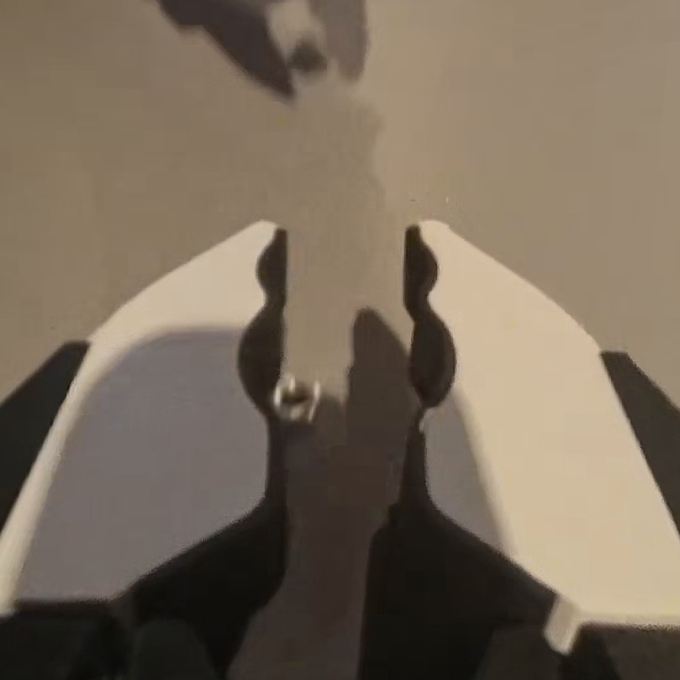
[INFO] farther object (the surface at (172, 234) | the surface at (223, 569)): the surface at (172, 234)
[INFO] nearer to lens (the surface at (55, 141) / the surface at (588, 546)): the surface at (588, 546)
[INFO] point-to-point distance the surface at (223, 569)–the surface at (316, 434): 0.16 m
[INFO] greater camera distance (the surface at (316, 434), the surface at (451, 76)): the surface at (451, 76)
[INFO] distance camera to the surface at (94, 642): 0.06 m
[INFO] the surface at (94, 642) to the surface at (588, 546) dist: 0.05 m
